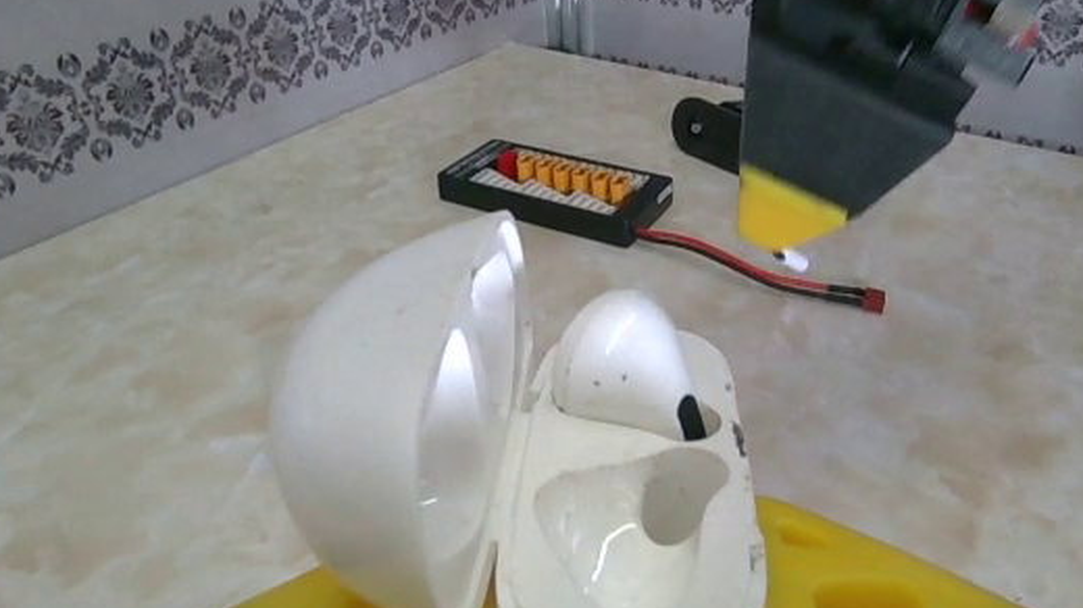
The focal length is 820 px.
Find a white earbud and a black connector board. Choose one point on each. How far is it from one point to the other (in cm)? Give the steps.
White earbud: at (619, 371), depth ≈ 7.6 cm
Black connector board: at (582, 196), depth ≈ 51.7 cm
Difference in the image plane ≈ 4.9 cm
Depth difference = 51.7 - 7.6 = 44.1 cm
Distance = √(difference in the image plane² + depth difference²) = √(4.9² + 44.1²) = 44.4 cm
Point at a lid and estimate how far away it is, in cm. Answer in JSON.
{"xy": [400, 388], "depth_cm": 5.6}
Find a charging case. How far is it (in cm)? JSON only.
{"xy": [434, 467], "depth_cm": 5.6}
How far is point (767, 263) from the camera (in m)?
0.48
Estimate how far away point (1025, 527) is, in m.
0.31
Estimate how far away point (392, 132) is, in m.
0.65
